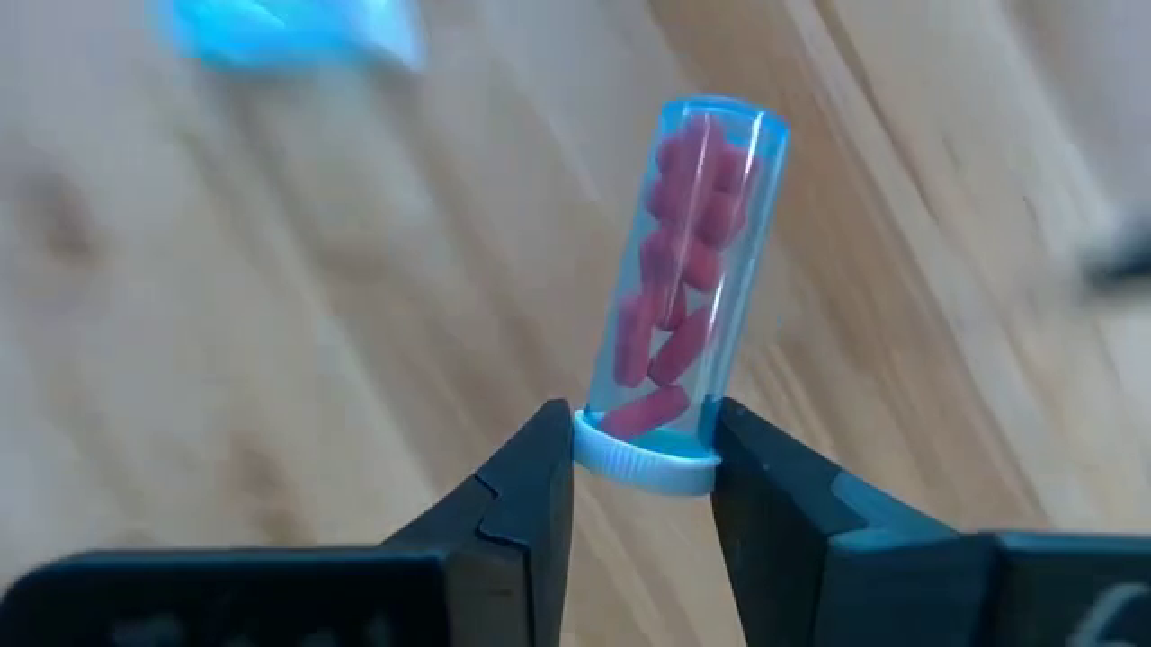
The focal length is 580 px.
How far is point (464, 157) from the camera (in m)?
0.178
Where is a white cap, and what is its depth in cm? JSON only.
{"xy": [660, 473], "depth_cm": 8.8}
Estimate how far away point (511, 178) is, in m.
0.177
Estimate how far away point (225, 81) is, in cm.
18.0
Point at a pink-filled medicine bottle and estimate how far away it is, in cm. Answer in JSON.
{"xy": [644, 421], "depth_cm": 9.4}
